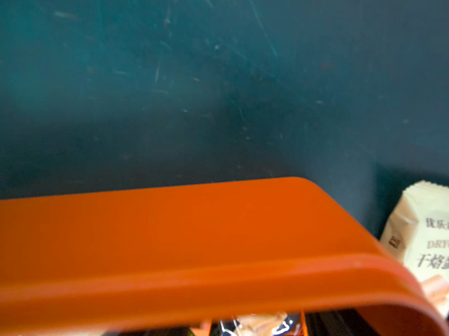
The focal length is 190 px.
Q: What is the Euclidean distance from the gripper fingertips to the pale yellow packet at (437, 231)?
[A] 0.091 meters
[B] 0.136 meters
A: A
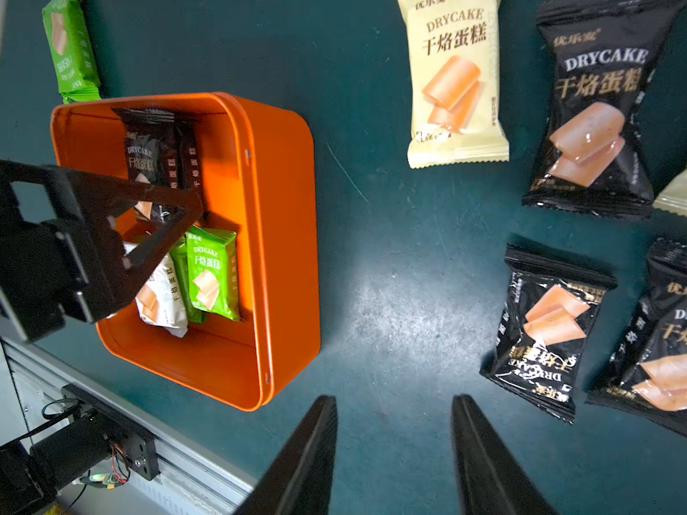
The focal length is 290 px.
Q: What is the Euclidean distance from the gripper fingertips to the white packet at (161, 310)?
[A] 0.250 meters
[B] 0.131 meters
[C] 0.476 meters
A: A
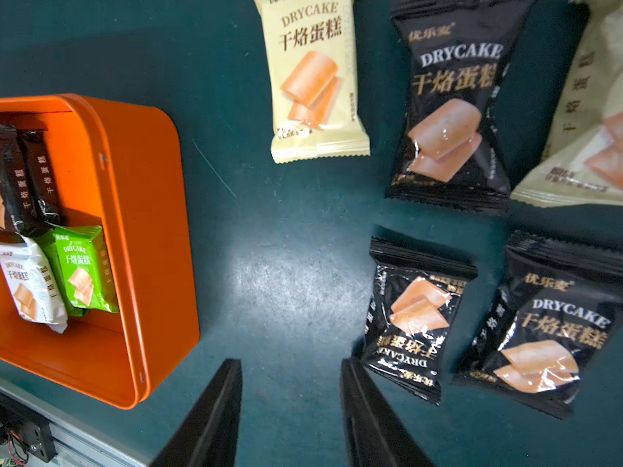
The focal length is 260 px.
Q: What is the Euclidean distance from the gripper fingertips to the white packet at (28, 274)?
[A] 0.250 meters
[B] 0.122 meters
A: A
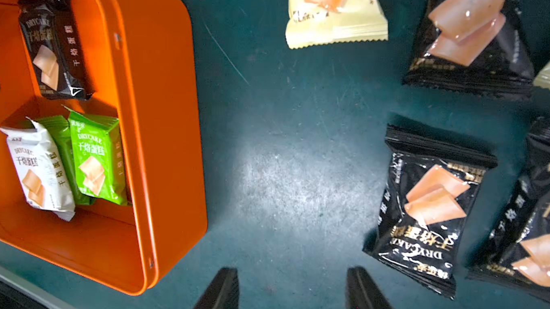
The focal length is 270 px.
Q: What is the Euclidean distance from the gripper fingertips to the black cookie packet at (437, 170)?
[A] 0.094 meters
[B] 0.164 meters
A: A
